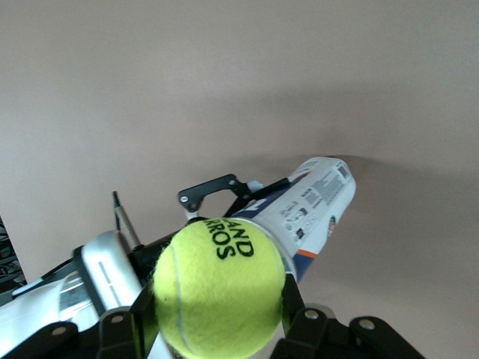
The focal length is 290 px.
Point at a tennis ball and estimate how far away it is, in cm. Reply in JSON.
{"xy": [218, 276], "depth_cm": 12.9}
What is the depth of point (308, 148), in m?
0.371
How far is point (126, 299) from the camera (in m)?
0.214
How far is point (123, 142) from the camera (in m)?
0.544
